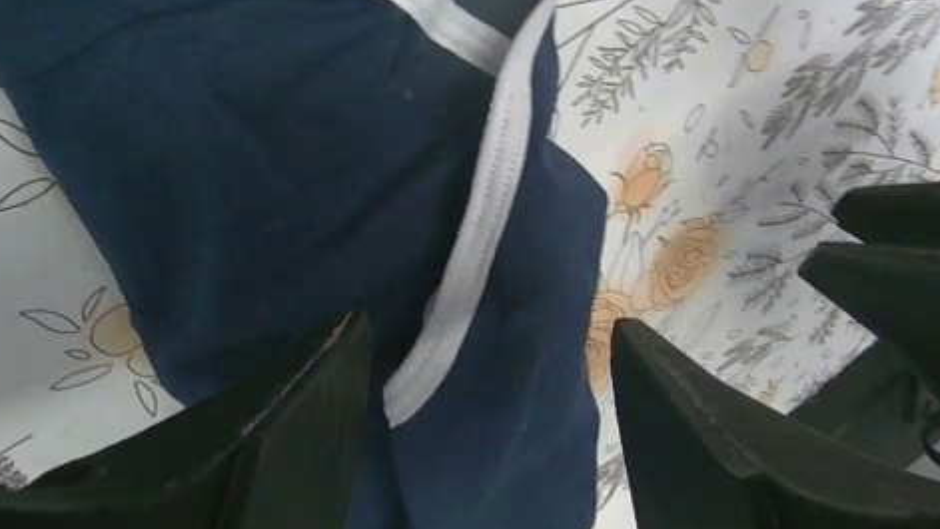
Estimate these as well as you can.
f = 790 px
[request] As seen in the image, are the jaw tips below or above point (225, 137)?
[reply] The jaw tips appear below point (225, 137) in the image.
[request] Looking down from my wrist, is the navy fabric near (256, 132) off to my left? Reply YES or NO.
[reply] YES.
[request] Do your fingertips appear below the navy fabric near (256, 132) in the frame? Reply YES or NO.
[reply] YES.
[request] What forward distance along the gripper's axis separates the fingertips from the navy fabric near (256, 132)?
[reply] Around 1.9 cm to go.
